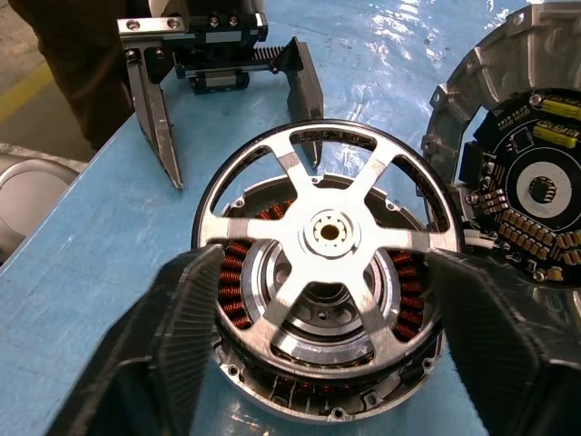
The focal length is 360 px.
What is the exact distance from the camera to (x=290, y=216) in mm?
101

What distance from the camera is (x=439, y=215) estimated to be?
0.109m

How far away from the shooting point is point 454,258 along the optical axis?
8.8 cm

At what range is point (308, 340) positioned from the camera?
0.372ft

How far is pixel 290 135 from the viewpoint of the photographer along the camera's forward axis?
0.112 metres

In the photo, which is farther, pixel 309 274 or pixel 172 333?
pixel 309 274

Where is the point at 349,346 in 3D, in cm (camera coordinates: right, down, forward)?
(2.0, 3.9, 11.1)

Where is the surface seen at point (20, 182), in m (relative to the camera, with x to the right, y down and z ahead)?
(-0.211, -0.030, 0.284)

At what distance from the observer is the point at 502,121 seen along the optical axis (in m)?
0.112

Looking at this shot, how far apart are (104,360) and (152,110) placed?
5.79 inches

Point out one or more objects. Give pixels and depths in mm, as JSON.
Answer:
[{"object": "housing", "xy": [271, 385], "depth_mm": 113}]

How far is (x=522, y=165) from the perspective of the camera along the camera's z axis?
0.358 feet

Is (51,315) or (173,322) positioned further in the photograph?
(51,315)

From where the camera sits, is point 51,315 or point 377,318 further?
point 51,315

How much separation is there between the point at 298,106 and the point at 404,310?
13.6 cm

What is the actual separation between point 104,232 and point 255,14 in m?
0.137

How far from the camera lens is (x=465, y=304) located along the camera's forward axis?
80 mm

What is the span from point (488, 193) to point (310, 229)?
65 mm
